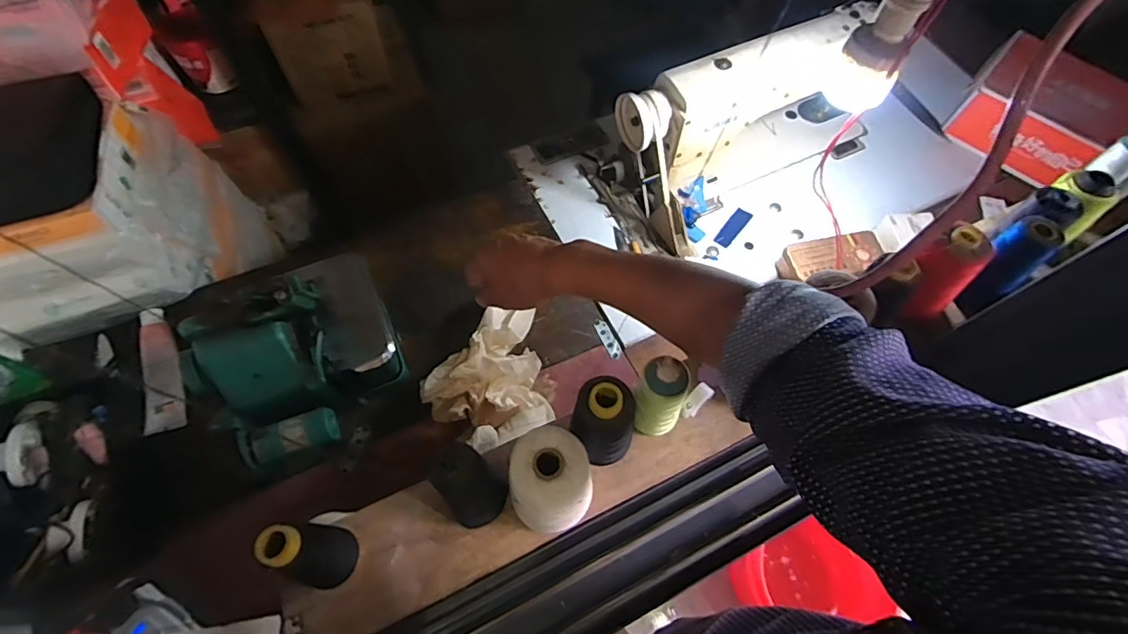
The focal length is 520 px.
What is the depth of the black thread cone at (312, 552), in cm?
41.6
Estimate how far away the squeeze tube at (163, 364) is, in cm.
76.2
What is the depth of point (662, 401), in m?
0.450
